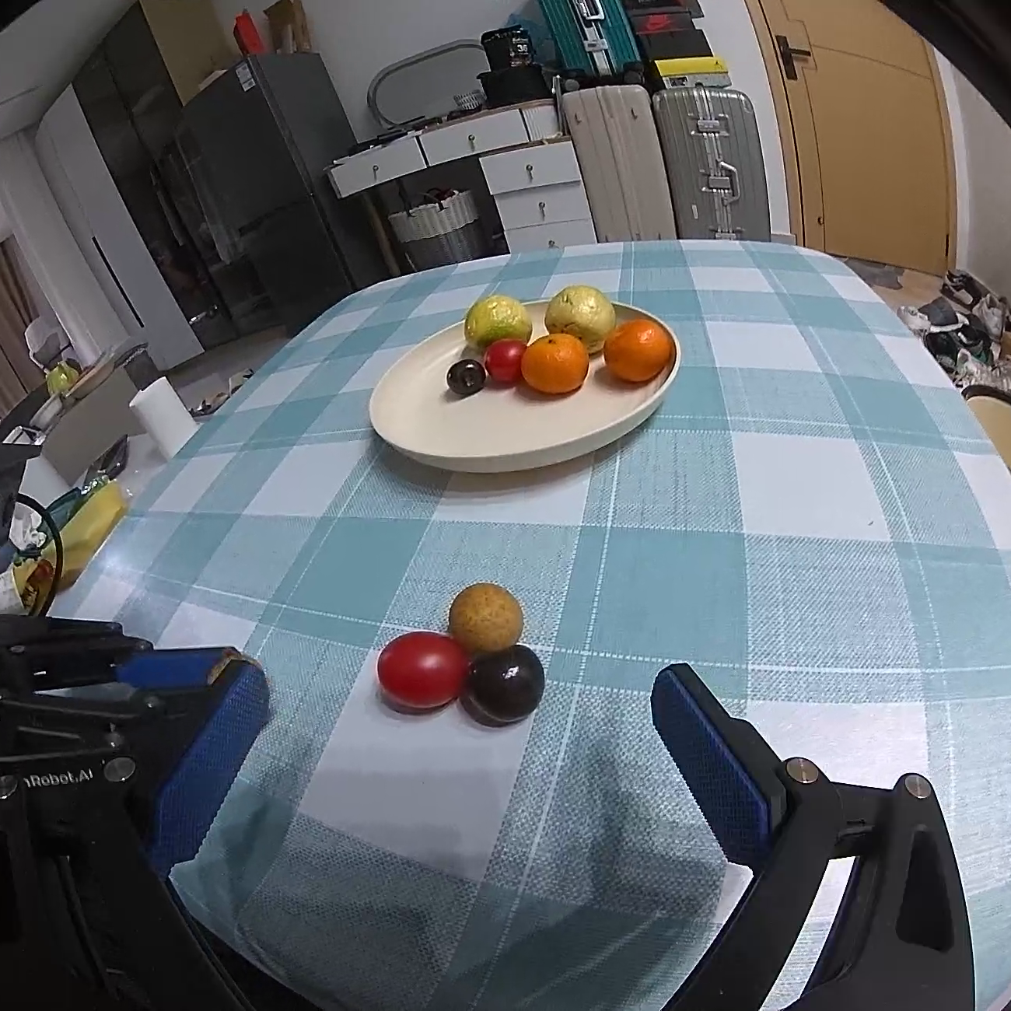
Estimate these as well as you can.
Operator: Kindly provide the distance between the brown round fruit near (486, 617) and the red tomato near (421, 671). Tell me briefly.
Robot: roughly 29 mm
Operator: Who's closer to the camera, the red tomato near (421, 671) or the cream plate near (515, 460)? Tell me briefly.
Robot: The red tomato, I think.
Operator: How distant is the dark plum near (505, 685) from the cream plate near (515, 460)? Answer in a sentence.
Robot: I get 110 mm.
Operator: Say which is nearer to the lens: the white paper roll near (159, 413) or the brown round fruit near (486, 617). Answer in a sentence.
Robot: The brown round fruit is closer to the camera.
